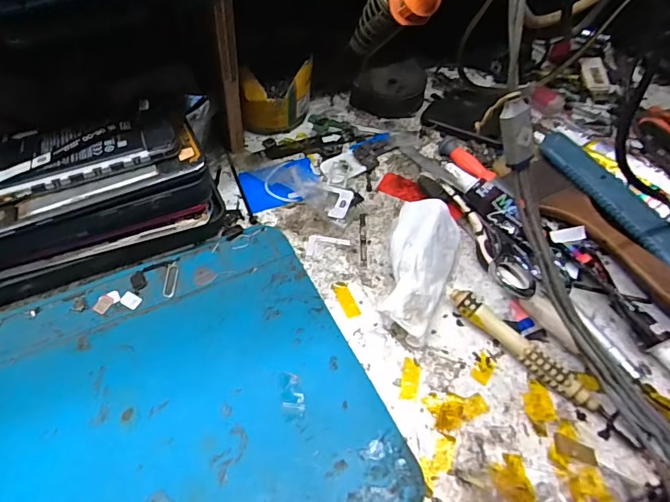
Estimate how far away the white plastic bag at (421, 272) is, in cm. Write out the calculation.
Opposite edges: (441, 200), (395, 326)
Real size ≈ 8.6 cm
Size in pixels = √((441 − 395)² + (326 − 200)²) = 134 px
Focal length ≈ 460 px
Distance = focal length × real size / size in pixels = 460 × 8.6 / 134 = 29.5 cm
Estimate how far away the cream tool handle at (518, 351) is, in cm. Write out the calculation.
Opposite edges: (451, 292), (601, 413)
Real size ≈ 11.4 cm
Size in pixels = √((601 − 451)² + (413 − 292)²) = 193 px
Distance = focal length × real size / size in pixels = 460 × 11.4 / 193 = 27.2 cm
